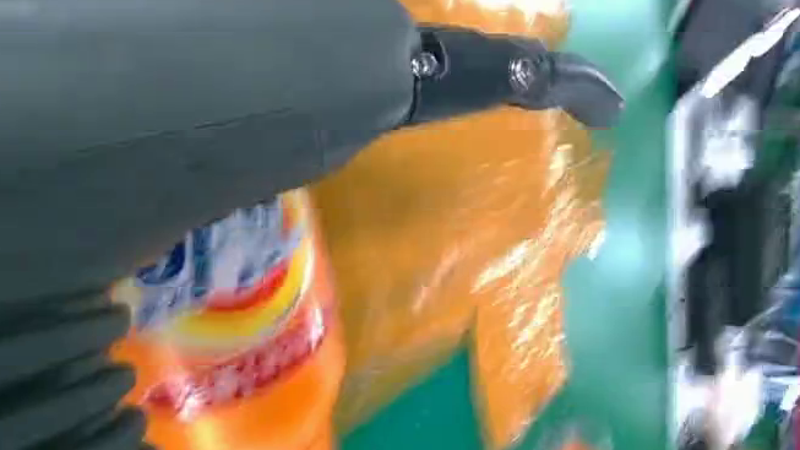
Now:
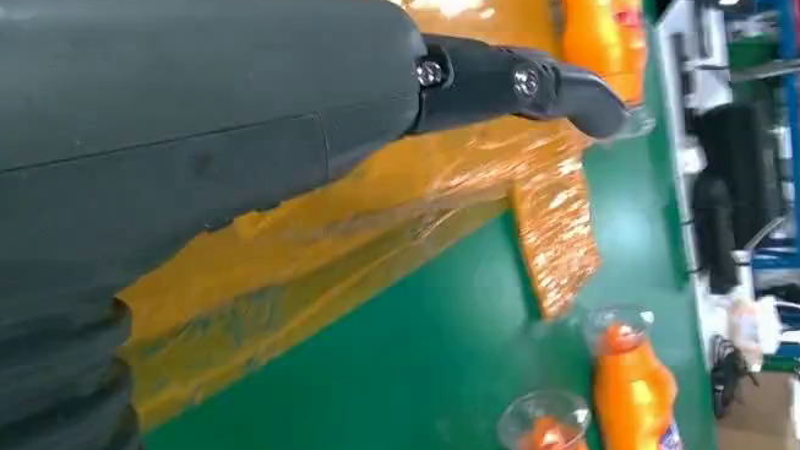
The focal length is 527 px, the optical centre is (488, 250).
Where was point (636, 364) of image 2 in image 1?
out of view
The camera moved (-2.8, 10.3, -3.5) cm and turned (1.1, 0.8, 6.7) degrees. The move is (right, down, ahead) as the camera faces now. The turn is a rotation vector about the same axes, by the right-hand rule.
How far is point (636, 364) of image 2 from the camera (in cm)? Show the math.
Same point in image 1: out of view, so can't triangulate
Depth ~ 45.6 cm
